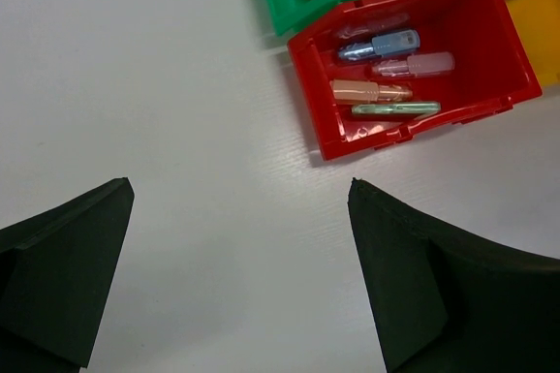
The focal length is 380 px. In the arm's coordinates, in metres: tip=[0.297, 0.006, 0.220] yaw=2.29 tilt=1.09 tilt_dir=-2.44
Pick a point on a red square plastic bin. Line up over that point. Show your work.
Red square plastic bin: pixel (482, 29)
Where the gripper would land: (238, 210)
Offset right in the image ≈ 0.219 m
Offset up in the image ≈ 0.156 m
Image right, in the arm's axes = (cos(yaw), sin(yaw)) = (cos(2.29), sin(2.29)) = (-0.659, 0.752)
Image up, in the arm's axes = (-sin(yaw), cos(yaw)) = (-0.752, -0.659)
Move = offset right * image right + offset up * image up = 0.219 * (-0.659, 0.752) + 0.156 * (-0.752, -0.659) = (-0.262, 0.062) m
Goal = tip + move = (0.297, 0.006) + (-0.262, 0.062) = (0.035, 0.068) m
Distance to move = sqrt((-0.262)^2 + 0.062^2) = 0.269 m
Already lined up (within 0.02 m)? 0.269 >= 0.02, so no
